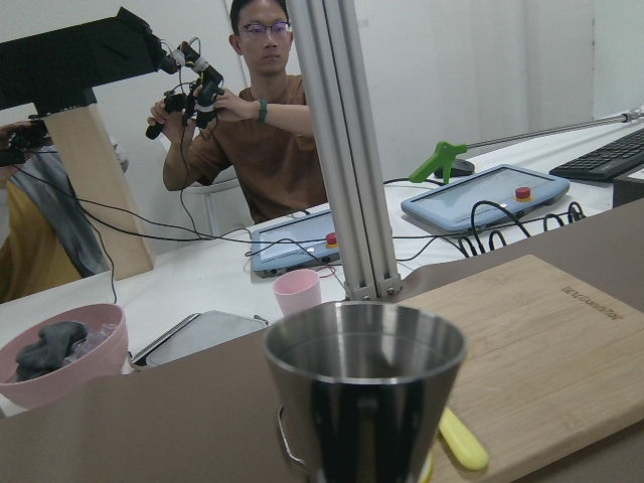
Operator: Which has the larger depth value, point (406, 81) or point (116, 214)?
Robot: point (406, 81)
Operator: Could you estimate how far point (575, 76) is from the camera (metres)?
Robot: 2.13
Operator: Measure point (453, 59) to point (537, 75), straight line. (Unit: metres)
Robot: 0.47
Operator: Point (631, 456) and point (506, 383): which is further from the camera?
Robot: point (506, 383)
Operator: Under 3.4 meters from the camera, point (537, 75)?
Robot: yes
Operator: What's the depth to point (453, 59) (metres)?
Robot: 2.57
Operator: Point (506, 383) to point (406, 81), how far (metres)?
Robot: 2.38
